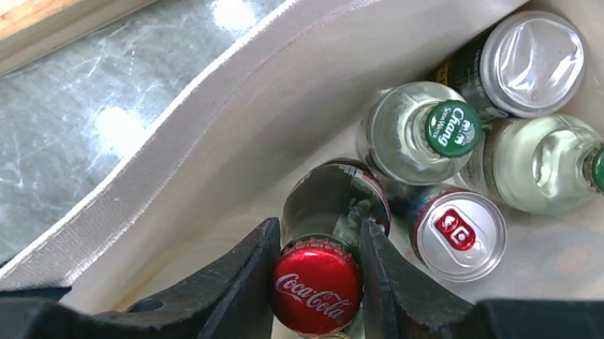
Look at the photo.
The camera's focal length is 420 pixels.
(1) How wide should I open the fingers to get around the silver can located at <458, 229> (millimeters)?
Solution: The silver can located at <458, 229>: about 54 millimeters.
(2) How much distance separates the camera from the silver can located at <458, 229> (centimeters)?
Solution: 23.5 centimeters, roughly.
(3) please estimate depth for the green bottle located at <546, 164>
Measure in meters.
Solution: Roughly 0.239 meters.
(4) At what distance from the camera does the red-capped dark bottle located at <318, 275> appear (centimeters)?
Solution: Approximately 11.6 centimeters.
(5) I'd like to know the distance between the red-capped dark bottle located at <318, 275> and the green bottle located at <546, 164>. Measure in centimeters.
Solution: Close to 17.9 centimeters.
